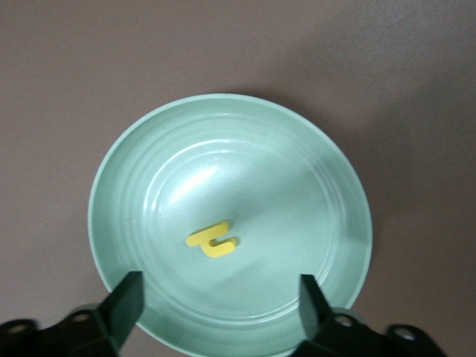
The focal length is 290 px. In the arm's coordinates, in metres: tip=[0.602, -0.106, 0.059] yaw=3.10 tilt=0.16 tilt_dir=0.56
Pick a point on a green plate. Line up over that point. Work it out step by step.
Green plate: at (327, 163)
Going straight down, the gripper lands at: (237, 248)
Offset right in the picture ≈ 0.063 m
Offset up in the picture ≈ 0.068 m
Picture right, in the arm's axes = (cos(yaw), sin(yaw)) = (cos(3.10), sin(3.10)) = (-0.999, 0.042)
Picture up, in the arm's axes = (-sin(yaw), cos(yaw)) = (-0.042, -0.999)
Move = offset right * picture right + offset up * picture up = 0.063 * (-0.999, 0.042) + 0.068 * (-0.042, -0.999) = (-0.066, -0.065) m
Target = tip + move = (0.602, -0.106) + (-0.066, -0.065) = (0.536, -0.171) m
Length of the move = sqrt((-0.066)^2 + (-0.065)^2) = 0.093 m
Lined up to begin with (within 0.02 m)? 0.093 >= 0.02, so no
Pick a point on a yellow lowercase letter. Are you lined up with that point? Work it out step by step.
Yellow lowercase letter: at (213, 239)
Going straight down, the gripper lands at: (237, 248)
Offset right in the picture ≈ -0.018 m
Offset up in the picture ≈ 0.008 m
Picture right, in the arm's axes = (cos(yaw), sin(yaw)) = (cos(3.10), sin(3.10)) = (-0.999, 0.042)
Picture up, in the arm's axes = (-sin(yaw), cos(yaw)) = (-0.042, -0.999)
Move = offset right * picture right + offset up * picture up = -0.018 * (-0.999, 0.042) + 0.008 * (-0.042, -0.999) = (0.018, -0.009) m
Target = tip + move = (0.602, -0.106) + (0.018, -0.009) = (0.620, -0.115) m
Length of the move = sqrt(0.018^2 + (-0.009)^2) = 0.02012 m
Lined up (within 0.02 m)? 0.02012 >= 0.02, so no
